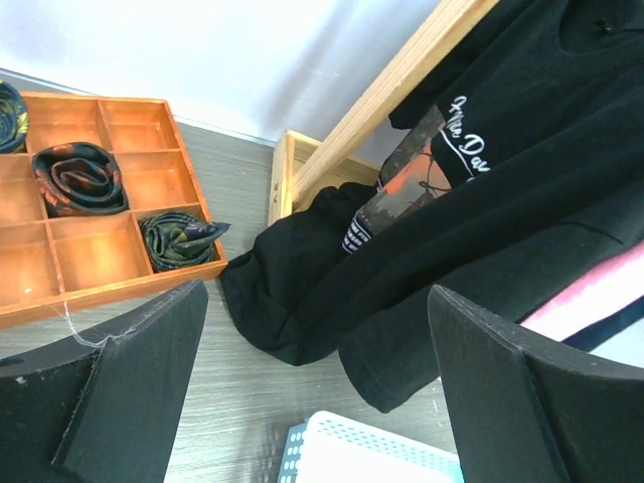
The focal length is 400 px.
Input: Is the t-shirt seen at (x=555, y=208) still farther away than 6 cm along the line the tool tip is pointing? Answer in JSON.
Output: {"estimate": true}
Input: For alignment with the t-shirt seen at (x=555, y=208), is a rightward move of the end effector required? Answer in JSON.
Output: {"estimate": true}
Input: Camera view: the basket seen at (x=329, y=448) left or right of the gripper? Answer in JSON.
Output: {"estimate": "right"}
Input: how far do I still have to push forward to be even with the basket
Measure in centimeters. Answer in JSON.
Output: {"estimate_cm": 3.1}
